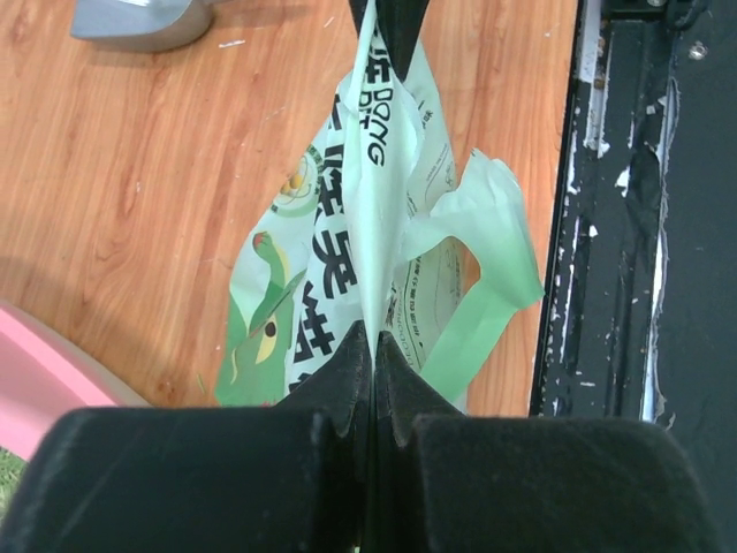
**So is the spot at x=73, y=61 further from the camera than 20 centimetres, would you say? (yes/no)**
Yes

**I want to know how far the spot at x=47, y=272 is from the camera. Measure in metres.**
0.404

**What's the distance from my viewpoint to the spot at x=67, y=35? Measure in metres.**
0.456

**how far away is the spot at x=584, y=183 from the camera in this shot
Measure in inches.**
12.6

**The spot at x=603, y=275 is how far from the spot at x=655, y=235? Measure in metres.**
0.043

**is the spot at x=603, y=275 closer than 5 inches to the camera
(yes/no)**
No

